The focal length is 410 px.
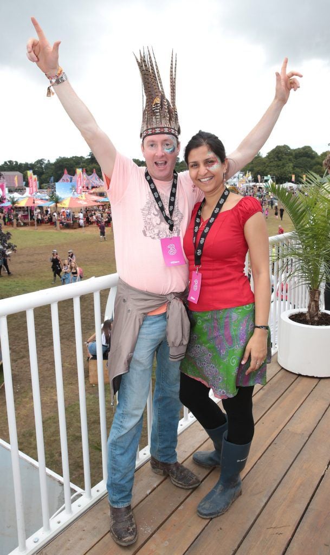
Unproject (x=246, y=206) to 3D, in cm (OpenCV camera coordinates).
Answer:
(31, -27, 157)

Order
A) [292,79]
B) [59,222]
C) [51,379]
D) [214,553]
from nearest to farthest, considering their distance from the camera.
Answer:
1. [214,553]
2. [292,79]
3. [51,379]
4. [59,222]

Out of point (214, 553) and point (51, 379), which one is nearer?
point (214, 553)

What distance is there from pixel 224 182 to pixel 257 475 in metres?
1.42

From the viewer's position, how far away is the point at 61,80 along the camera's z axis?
1.50 metres

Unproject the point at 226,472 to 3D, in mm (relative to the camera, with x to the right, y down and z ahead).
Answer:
(270, 859, 1803)

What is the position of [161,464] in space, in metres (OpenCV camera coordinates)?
(-0.02, 0.93, 2.04)

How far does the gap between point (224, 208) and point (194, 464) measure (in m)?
1.35

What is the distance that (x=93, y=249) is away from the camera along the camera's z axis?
757 inches

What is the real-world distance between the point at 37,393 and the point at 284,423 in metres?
1.58

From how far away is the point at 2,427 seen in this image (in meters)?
5.18

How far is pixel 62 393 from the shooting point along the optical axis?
63.7 inches

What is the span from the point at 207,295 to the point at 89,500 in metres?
1.08

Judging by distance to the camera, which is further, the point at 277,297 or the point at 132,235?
the point at 277,297

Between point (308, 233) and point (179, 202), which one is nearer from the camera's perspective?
point (179, 202)

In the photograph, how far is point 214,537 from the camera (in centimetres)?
166

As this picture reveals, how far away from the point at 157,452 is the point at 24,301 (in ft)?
3.59

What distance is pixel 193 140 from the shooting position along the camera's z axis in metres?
1.68

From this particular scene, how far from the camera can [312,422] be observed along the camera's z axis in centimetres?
247

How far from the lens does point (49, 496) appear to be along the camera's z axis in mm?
3029

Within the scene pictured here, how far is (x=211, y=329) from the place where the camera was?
5.47ft

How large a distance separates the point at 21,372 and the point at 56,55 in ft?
20.1

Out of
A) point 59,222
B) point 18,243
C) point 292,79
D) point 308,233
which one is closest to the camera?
point 292,79
